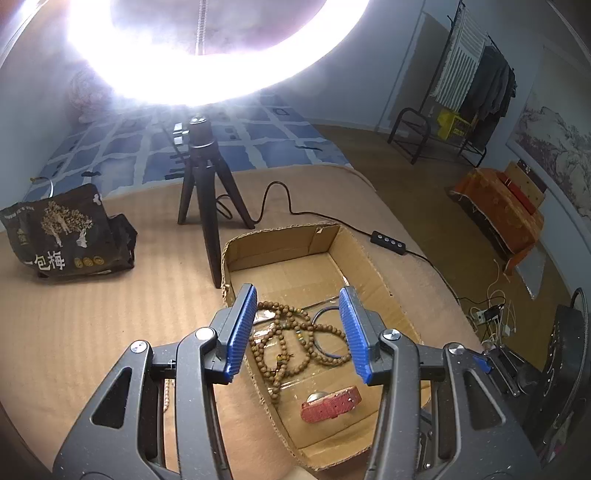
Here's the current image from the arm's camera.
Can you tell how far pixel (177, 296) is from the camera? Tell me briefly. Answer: Depth: 25.6 cm.
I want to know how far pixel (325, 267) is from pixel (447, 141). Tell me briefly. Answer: About 206.6 cm apart.
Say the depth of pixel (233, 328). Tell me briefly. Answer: Estimated at 8.2 cm.
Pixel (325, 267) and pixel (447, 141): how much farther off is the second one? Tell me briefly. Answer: Around 129.9 cm deeper.
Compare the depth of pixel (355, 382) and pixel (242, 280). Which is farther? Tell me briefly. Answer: pixel (242, 280)
